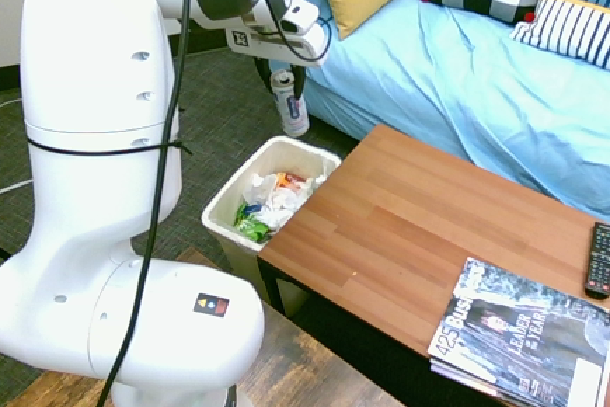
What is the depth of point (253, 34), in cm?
102.9
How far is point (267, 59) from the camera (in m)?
1.08
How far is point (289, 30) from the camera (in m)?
0.96
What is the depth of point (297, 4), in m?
0.98
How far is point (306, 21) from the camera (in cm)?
95.9
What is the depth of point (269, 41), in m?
1.02
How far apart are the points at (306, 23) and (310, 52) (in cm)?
5.7
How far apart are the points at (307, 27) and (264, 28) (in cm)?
7.7
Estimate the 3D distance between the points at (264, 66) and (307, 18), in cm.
16.6
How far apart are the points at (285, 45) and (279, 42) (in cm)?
1.3
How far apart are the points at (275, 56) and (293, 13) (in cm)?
10.9
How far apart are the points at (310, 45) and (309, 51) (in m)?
0.02
